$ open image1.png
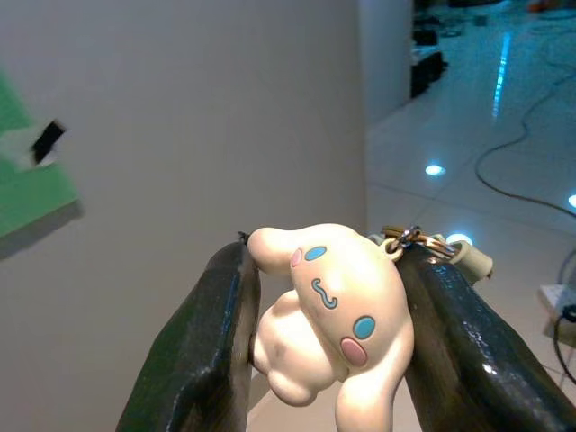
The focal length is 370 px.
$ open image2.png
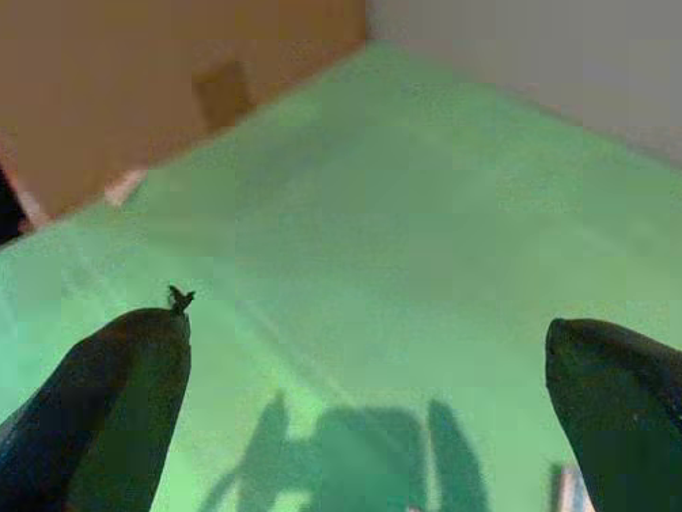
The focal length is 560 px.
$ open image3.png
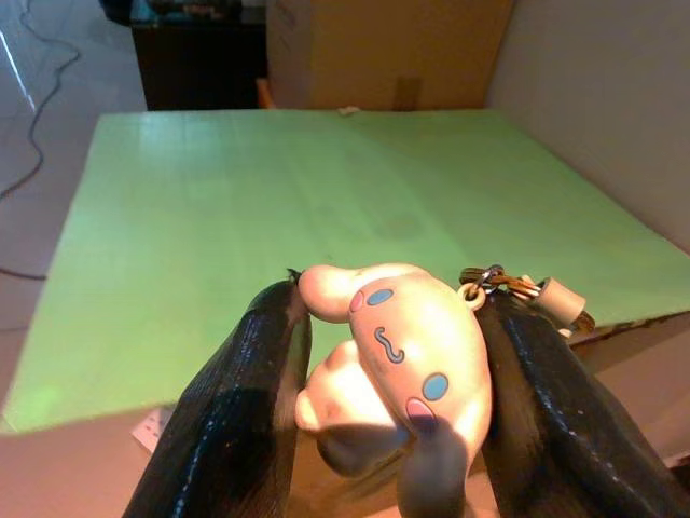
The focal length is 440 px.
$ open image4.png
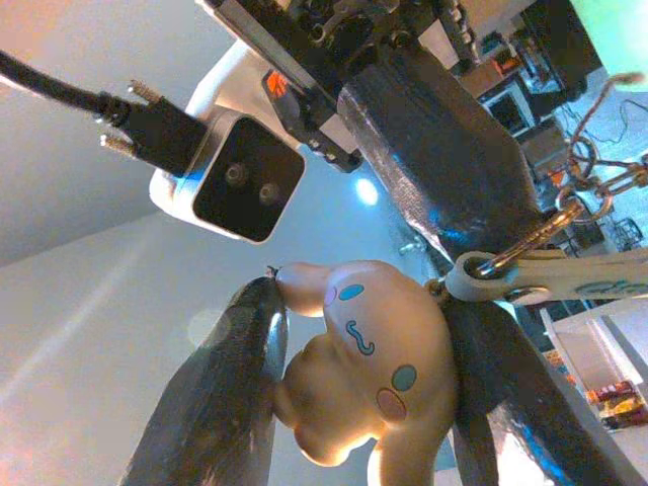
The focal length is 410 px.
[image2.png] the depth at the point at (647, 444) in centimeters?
7.2
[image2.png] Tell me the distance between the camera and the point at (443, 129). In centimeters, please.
40.0
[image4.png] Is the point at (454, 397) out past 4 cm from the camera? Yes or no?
yes
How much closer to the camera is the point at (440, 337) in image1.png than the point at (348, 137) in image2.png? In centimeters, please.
33.8
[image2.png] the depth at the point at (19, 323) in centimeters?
32.6
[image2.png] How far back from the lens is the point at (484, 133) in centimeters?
39.1
